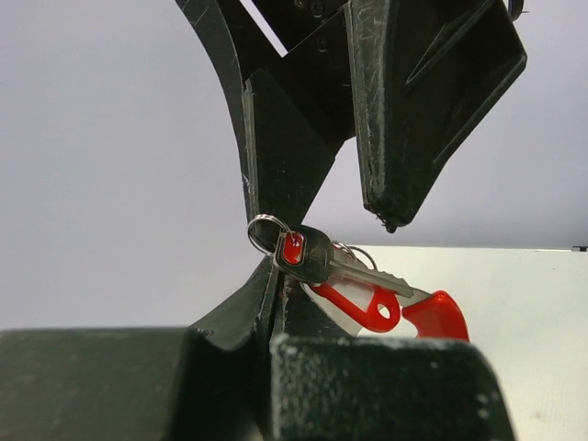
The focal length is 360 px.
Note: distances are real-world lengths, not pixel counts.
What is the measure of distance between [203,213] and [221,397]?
0.83 m

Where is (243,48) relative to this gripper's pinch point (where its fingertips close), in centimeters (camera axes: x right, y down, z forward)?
(-1.5, -9.1, 0.1)

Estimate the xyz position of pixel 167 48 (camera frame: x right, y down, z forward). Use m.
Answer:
(-0.274, -0.389, 0.789)

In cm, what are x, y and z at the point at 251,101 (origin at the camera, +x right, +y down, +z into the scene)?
(-1.6, -4.8, 14.1)

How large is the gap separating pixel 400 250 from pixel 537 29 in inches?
18.34

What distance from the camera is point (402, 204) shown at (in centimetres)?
10.1

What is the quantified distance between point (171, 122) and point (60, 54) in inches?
9.04

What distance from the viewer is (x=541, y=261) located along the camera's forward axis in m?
0.61

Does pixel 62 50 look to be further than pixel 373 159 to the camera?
Yes

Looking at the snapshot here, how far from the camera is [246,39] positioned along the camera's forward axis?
0.15 metres

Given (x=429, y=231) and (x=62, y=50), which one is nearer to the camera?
(x=62, y=50)

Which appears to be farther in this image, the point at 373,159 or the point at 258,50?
the point at 258,50

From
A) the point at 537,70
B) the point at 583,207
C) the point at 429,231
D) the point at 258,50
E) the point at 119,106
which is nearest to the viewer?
the point at 258,50

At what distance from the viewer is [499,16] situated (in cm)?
11.4

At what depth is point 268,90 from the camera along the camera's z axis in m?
0.15

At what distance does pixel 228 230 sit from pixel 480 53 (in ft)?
2.69

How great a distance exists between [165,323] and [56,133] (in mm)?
430

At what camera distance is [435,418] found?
0.03m

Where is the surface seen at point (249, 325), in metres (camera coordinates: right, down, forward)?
(-0.009, 0.022, 0.080)

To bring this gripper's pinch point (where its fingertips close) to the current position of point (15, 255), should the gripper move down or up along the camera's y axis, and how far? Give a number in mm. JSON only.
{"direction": "down", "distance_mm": 35}

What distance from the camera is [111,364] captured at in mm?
32

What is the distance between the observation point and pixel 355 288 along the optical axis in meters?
0.14

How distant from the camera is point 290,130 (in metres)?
0.15

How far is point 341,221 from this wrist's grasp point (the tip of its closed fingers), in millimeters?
866

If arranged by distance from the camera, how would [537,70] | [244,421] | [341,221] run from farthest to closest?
[341,221]
[537,70]
[244,421]

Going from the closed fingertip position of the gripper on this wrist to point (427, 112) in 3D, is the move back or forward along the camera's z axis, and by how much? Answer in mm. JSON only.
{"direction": "back", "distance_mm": 41}

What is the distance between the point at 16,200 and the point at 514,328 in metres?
0.81
